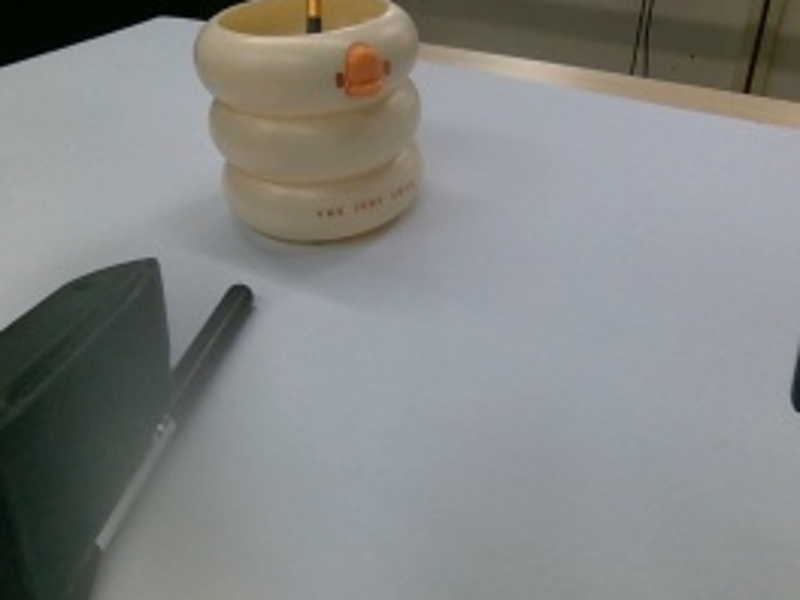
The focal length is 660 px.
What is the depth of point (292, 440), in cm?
21.8
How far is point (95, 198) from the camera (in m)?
0.367
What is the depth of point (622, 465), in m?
0.204
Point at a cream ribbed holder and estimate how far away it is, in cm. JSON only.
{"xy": [316, 101], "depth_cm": 27.2}
